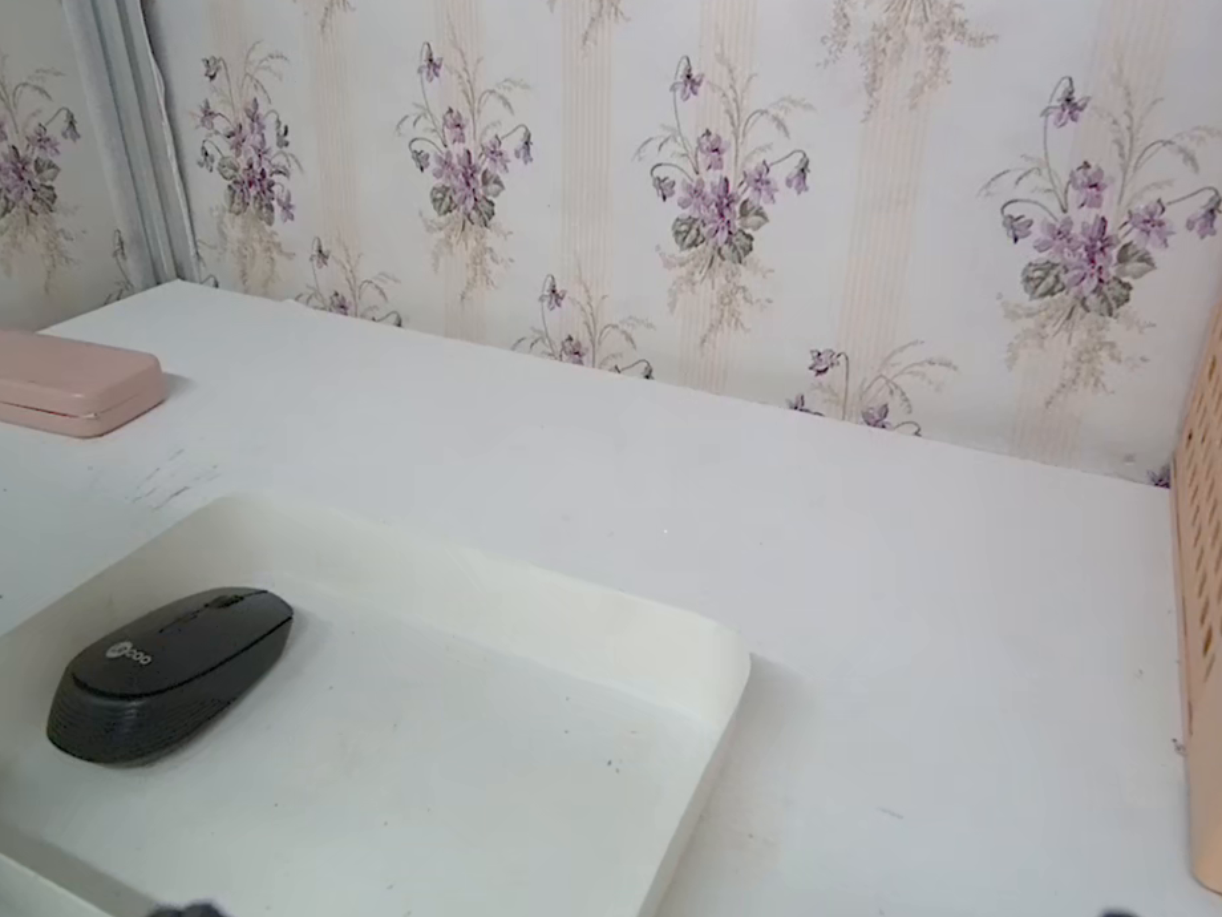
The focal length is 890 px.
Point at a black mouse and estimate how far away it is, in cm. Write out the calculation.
Position in the image: (166, 673)
Edge pixels: (141, 616), (198, 732)
Size in the image = sqrt((198 - 141)^2 + (732 - 616)^2) = 129 px
Real size ≈ 5.3 cm
Depth = focal length * real size / size in the image = 890 * 5.3 / 129 = 36.6 cm
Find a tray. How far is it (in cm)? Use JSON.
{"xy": [432, 816], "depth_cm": 32.2}
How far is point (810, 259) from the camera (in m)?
0.604
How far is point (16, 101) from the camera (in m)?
0.715
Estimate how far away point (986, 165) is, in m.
0.538
